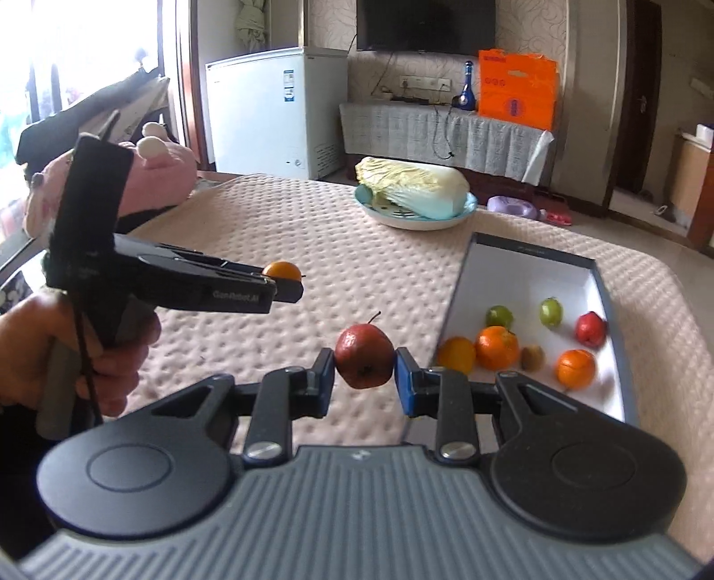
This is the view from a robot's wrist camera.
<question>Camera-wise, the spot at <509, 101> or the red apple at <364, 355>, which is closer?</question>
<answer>red apple at <364, 355></answer>
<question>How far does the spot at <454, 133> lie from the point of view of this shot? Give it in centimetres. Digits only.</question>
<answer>161.2</answer>
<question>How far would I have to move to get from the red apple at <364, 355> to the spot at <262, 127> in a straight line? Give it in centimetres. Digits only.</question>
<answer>205.9</answer>
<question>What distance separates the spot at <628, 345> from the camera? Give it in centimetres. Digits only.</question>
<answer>27.7</answer>
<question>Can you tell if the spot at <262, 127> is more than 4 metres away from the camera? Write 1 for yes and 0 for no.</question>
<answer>0</answer>
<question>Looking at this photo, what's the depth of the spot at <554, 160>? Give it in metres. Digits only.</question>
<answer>1.741</answer>
